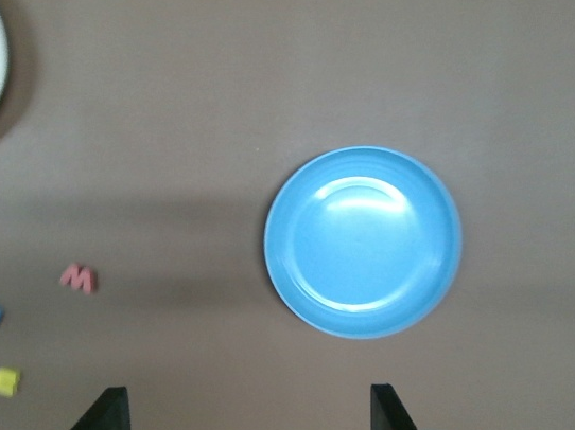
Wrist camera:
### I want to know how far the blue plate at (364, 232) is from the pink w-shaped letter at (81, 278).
31.1 cm

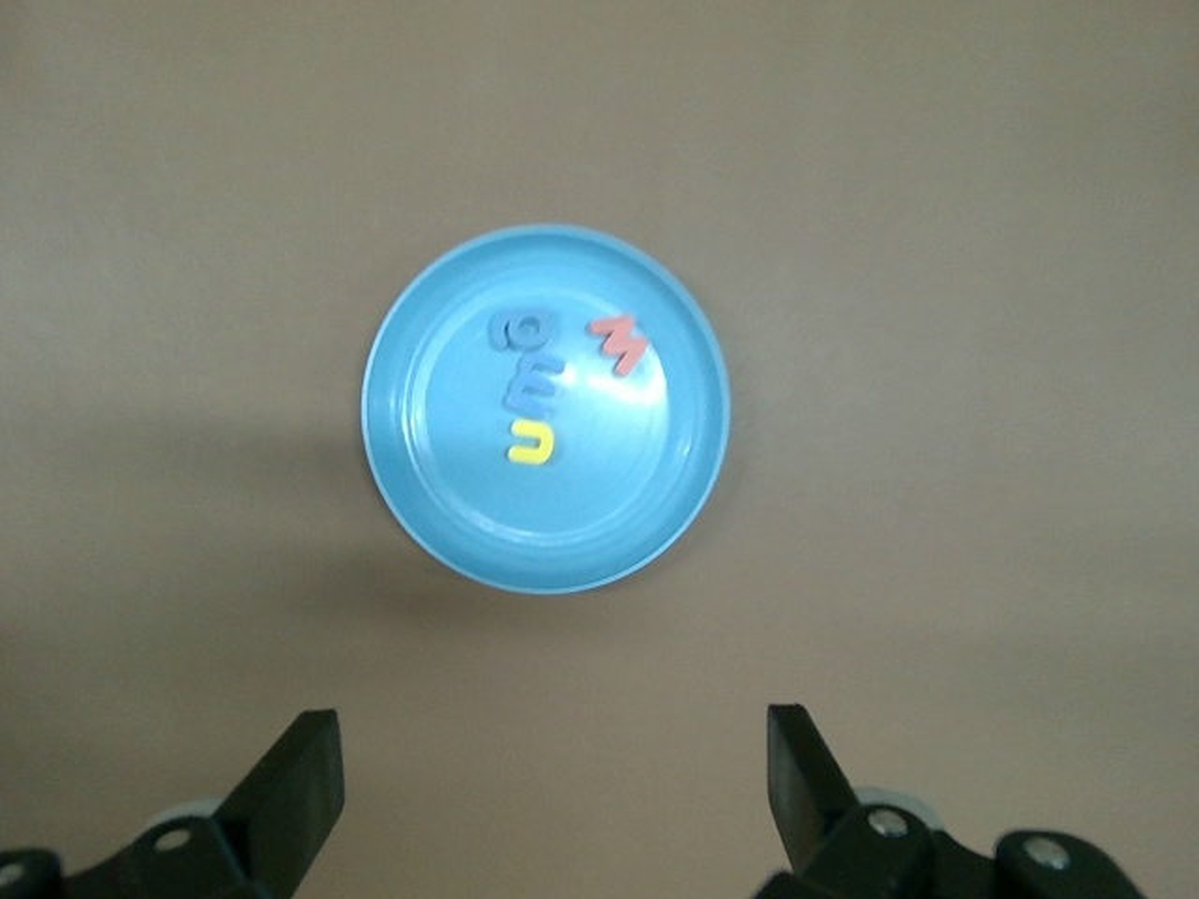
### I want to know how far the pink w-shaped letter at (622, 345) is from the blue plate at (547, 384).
4.7 cm

